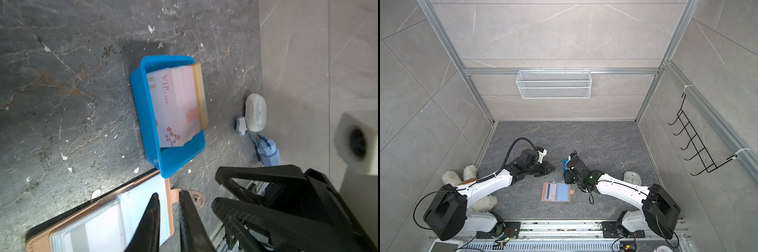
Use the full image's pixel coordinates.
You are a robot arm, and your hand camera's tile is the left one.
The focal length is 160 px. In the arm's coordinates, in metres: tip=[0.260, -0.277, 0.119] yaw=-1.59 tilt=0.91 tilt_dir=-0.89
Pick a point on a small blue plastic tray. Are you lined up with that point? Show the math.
Small blue plastic tray: pixel (138, 102)
Going straight down, the gripper lands at: (103, 168)
Offset right in the image: about 0.032 m
Offset up in the image: about 0.071 m
Image right, in the arm's axes = (cos(yaw), sin(yaw)) = (cos(-1.59), sin(-1.59)) = (-0.019, -1.000)
Image up, in the arm's axes = (-sin(yaw), cos(yaw)) = (1.000, -0.019)
Move = offset right * image right + offset up * image up = 0.032 * (-0.019, -1.000) + 0.071 * (1.000, -0.019) = (0.070, -0.033) m
Target = tip + move = (0.260, -0.277) + (0.070, -0.033) = (0.330, -0.310) m
Length of the move = sqrt(0.070^2 + (-0.033)^2) = 0.077 m
Lined up (within 0.02 m)? 0.077 >= 0.02, so no
